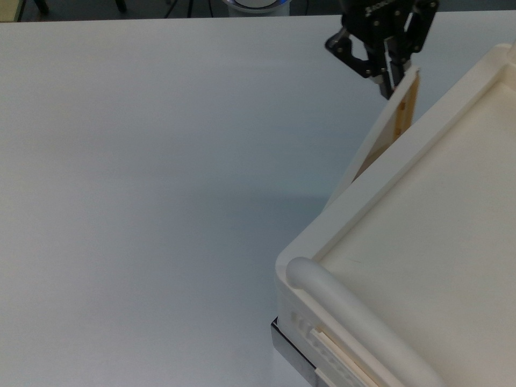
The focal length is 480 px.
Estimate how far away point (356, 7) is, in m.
0.497
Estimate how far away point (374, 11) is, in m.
0.507
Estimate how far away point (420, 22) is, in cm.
53.3
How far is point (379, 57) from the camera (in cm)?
53.8
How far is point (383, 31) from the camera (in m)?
0.523
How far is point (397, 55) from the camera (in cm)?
54.5
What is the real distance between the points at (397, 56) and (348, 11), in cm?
8.4
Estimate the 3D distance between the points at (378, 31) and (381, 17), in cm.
1.5
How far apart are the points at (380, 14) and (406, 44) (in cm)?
4.9
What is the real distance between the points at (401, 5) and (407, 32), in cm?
4.7
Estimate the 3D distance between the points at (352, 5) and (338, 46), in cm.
4.5
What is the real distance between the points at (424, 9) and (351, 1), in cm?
9.4
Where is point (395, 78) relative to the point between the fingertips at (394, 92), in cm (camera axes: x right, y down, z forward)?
0.0, -1.5, -0.9
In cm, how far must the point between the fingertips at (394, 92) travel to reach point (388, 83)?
2.7
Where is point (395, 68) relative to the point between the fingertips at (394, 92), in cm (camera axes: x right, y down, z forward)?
-0.3, -2.4, -2.0
